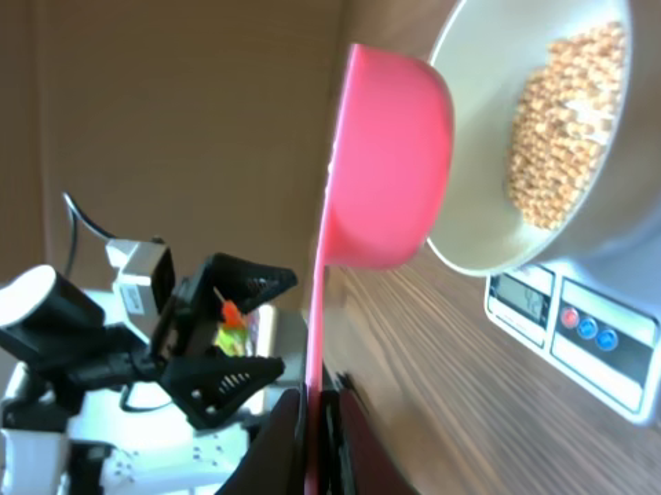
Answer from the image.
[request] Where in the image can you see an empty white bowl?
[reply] I don't see an empty white bowl.
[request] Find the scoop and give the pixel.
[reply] x=387, y=164
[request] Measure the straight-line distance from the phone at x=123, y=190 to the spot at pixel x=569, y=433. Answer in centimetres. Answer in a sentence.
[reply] I can't tell, because I don't see any phone.
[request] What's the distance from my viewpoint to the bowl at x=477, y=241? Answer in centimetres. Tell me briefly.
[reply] Maybe 28.2 cm.
